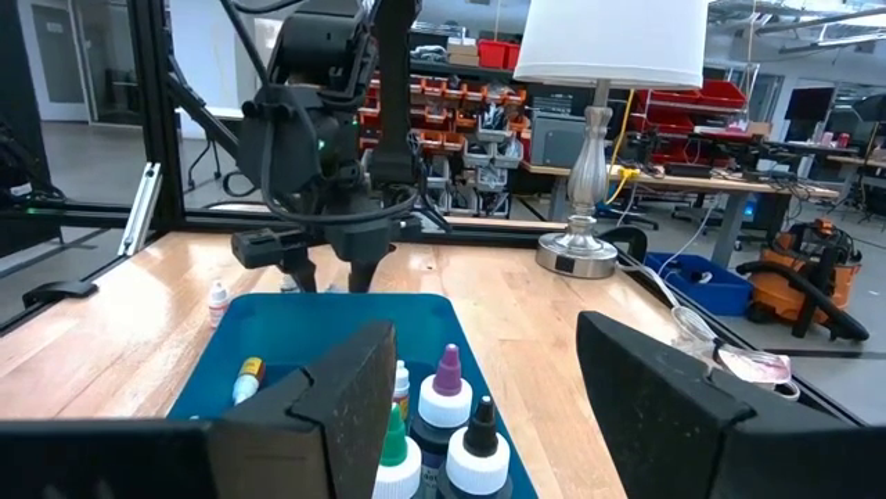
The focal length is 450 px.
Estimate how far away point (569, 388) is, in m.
0.410
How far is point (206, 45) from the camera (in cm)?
427.0
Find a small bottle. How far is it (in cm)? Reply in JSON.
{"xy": [247, 383], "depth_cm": 34.9}
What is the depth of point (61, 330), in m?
0.429
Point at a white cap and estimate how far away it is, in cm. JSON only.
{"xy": [478, 473], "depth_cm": 18.9}
